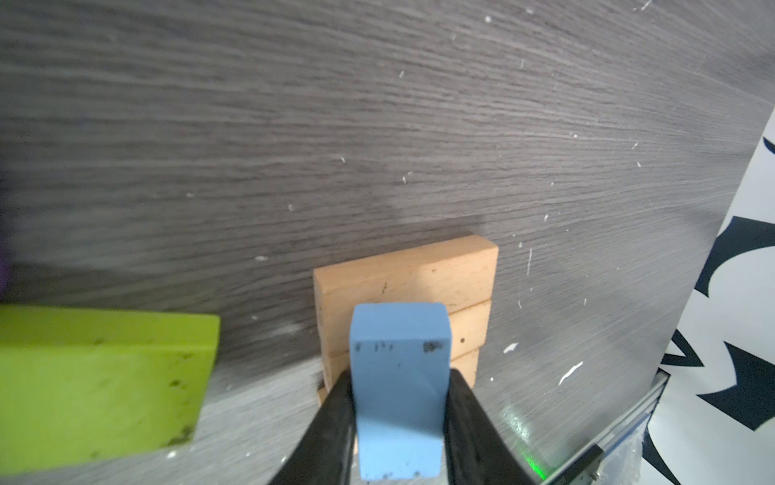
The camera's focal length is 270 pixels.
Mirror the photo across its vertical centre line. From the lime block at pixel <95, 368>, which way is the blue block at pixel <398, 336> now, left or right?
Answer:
Left.
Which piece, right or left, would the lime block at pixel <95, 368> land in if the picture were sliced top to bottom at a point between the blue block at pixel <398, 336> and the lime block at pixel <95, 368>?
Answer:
Left.
